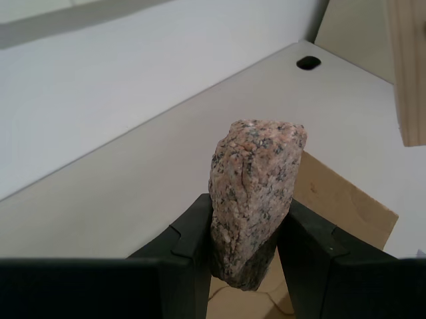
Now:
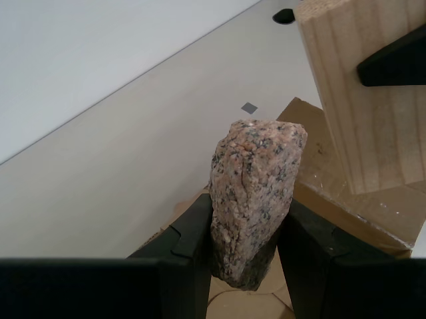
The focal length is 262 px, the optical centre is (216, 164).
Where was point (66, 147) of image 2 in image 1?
[118, 159]
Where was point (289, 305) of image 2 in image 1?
[279, 305]
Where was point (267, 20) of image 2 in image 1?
[290, 66]
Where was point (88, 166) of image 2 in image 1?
[134, 176]
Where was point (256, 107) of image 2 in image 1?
hidden
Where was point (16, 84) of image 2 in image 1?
[92, 109]
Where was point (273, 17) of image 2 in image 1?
[297, 63]
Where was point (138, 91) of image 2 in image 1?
[177, 118]
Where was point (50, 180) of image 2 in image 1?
[104, 183]
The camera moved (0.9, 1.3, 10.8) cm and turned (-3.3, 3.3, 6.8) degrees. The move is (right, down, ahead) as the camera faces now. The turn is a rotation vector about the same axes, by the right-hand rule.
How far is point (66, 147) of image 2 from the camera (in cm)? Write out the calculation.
In image 1: (118, 159)
Lens distortion: small
Without the rotation = (118, 159) rotated by (3.3, -3.3, -6.8) degrees = (99, 156)
Parallax in x = 99 - 66 = 33 px
Pixels from centre = 99 - 216 = -117 px
Depth = (focal length × move right - pixels from centre × move ahead) / parallax = (262 × 0.9 - (-117) × 10.8) / 33 = (235.8 - (-1263.6)) / 33 = 1499.4 / 33 = 45.4 cm
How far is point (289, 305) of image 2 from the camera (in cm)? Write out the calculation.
In image 1: (279, 305)
Lens distortion: small
Without the rotation = (279, 305) rotated by (3.3, -3.3, -6.8) degrees = (276, 277)
Parallax in y = 277 - 305 = -28 px
Pixels from centre = 277 - 164 = 113 px
Depth = (focal length × move down - pixels from centre × move ahead) / parallax = (262 × 1.3 - 113 × 10.8) / (-28) = (340.6 - 1220.4) / (-28) = -879.8 / (-28) = 31.4 cm
